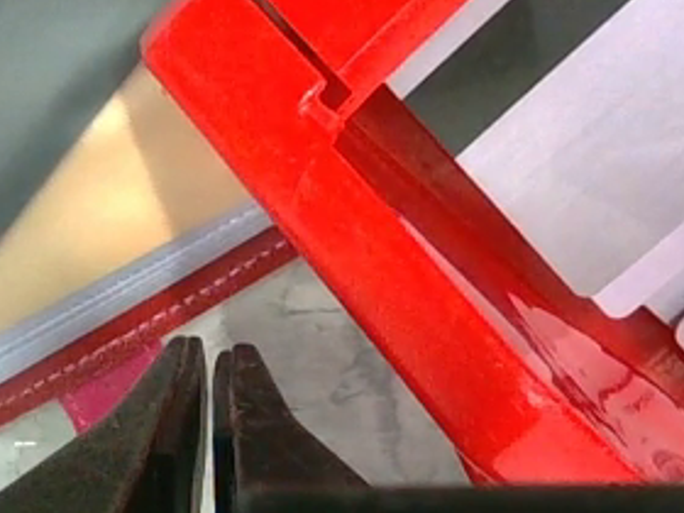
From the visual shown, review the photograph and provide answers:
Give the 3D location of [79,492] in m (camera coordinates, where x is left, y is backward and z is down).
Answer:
(0.024, -0.086, 0.021)

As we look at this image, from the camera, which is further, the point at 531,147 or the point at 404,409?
the point at 404,409

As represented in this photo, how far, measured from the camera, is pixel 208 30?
111 mm

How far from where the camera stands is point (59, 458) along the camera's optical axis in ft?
0.316

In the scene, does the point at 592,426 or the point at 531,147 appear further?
the point at 531,147

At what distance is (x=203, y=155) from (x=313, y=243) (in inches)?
1.65

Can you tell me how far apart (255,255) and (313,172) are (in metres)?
0.054

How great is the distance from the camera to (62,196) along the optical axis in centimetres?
13.4

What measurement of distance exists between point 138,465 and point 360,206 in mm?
34

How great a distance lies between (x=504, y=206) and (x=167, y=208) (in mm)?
52

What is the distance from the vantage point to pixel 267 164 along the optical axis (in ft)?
0.341

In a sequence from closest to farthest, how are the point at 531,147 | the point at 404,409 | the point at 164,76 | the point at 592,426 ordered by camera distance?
1. the point at 592,426
2. the point at 164,76
3. the point at 531,147
4. the point at 404,409

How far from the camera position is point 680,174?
0.157 metres

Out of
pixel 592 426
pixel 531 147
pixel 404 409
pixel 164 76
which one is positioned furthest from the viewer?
pixel 404 409

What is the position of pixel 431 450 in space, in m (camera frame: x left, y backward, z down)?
(-0.017, -0.187, 0.037)

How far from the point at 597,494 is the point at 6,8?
109 millimetres

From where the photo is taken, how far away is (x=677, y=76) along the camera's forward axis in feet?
0.492

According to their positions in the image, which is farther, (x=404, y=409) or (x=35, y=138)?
(x=404, y=409)

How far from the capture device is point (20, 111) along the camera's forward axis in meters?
0.128

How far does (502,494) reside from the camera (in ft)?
0.118

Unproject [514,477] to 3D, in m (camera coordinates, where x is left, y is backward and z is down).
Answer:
(-0.016, -0.090, 0.020)

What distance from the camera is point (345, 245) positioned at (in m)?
0.099
